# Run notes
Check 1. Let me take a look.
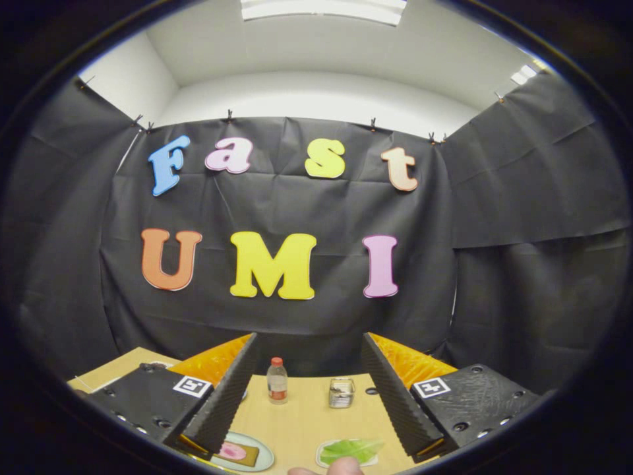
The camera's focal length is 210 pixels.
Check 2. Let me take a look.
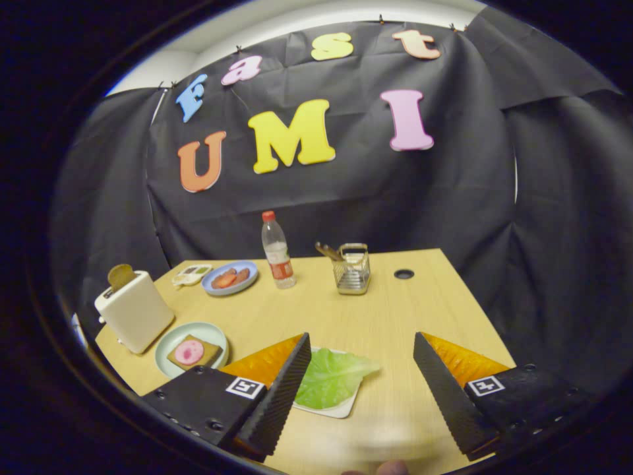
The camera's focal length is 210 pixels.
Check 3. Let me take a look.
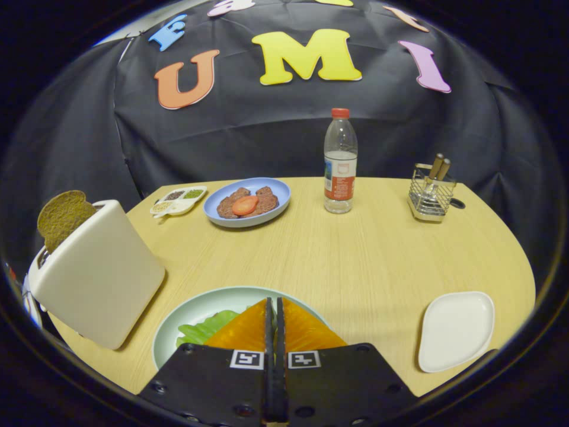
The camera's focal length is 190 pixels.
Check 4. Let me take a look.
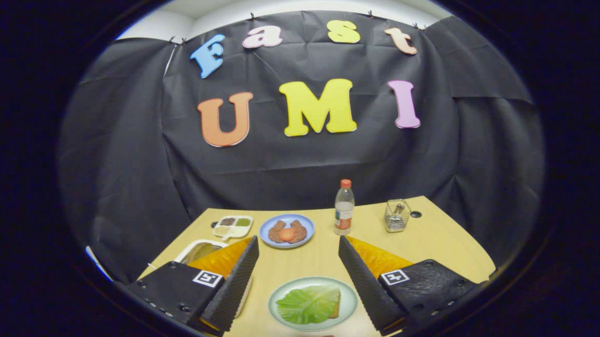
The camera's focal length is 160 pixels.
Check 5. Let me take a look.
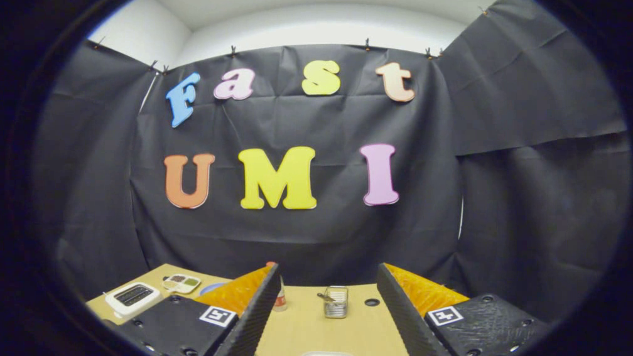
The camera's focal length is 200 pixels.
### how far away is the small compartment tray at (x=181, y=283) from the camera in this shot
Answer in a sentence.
Its depth is about 60.0 centimetres.

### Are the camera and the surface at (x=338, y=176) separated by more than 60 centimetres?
yes

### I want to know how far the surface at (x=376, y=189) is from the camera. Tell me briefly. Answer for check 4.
83.3 centimetres or so.

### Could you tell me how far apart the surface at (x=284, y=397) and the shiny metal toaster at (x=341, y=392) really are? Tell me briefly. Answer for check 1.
Just about 17.9 centimetres.

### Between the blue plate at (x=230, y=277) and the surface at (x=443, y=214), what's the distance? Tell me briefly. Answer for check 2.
About 80.9 centimetres apart.

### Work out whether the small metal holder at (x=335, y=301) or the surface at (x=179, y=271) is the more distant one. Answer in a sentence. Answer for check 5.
The surface at (x=179, y=271) sits farther back.

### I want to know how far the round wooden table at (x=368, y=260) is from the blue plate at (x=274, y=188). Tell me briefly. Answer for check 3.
Somewhere around 32.2 centimetres.

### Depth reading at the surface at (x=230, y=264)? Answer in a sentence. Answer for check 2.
It's about 76.1 centimetres away.

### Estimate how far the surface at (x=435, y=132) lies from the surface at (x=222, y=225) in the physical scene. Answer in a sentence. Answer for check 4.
It's about 124.9 centimetres.

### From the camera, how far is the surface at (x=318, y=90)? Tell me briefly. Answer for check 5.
90.5 centimetres from the camera.

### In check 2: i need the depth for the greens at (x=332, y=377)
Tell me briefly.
24.2 centimetres from the camera.

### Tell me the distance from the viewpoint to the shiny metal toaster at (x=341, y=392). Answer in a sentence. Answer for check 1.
I'd estimate 46.1 centimetres.

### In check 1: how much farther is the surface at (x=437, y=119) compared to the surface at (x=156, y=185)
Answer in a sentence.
It's 27.4 centimetres deeper.

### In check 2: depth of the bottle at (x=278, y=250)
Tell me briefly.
54.7 centimetres.

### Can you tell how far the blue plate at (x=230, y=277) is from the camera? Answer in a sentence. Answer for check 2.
It's roughly 64.9 centimetres from the lens.

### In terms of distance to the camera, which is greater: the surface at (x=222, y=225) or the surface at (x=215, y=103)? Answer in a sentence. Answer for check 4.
The surface at (x=215, y=103) is the more distant one.

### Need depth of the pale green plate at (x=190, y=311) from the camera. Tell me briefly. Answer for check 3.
18.4 centimetres or so.

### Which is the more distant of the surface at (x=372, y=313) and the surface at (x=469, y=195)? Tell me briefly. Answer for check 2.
The surface at (x=469, y=195), I'd say.

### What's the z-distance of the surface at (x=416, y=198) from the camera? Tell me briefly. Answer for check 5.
84.8 centimetres from the camera.

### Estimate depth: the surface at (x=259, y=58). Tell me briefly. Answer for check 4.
67.0 centimetres, roughly.

